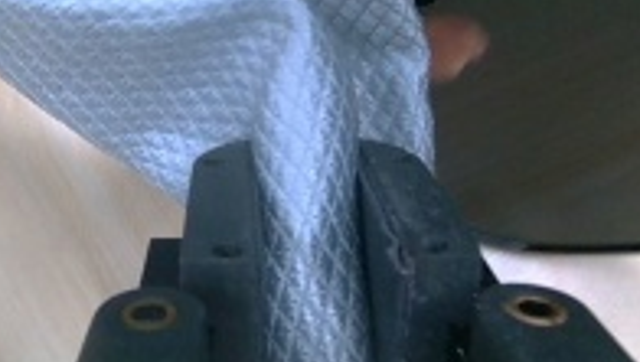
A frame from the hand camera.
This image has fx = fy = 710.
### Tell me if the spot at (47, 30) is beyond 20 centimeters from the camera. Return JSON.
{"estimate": false}

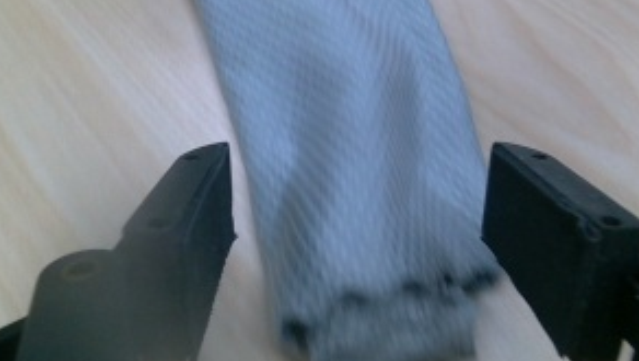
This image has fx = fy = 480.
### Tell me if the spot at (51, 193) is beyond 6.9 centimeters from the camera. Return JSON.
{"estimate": true}

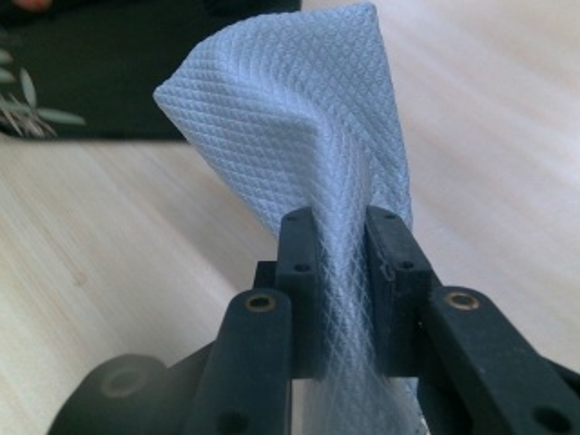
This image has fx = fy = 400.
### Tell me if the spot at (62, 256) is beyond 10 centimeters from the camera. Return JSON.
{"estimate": true}

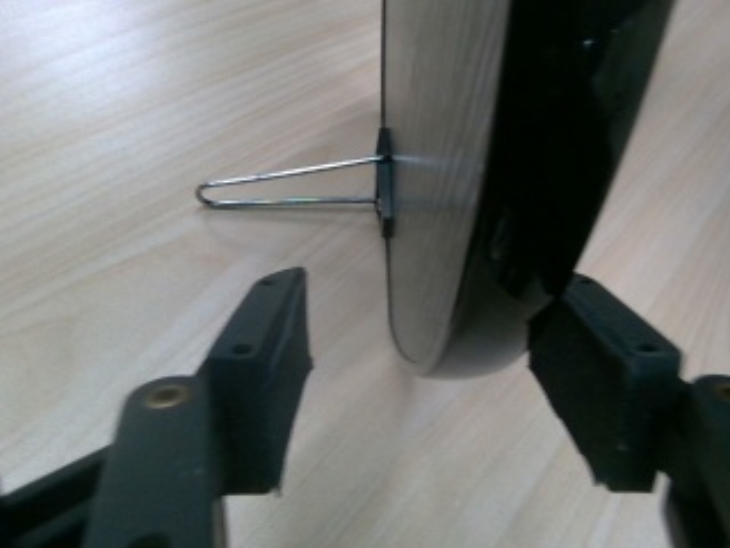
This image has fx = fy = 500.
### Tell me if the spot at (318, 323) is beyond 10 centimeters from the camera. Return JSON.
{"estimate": true}

